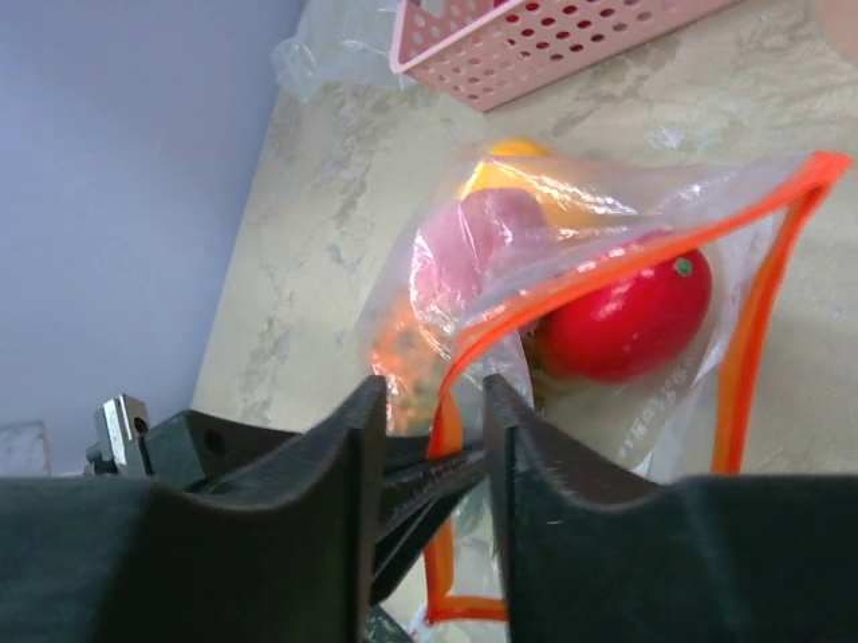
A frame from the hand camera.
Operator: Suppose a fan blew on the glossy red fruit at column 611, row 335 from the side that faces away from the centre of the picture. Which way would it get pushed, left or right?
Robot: left
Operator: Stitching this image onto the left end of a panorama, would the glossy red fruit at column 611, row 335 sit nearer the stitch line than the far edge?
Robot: yes
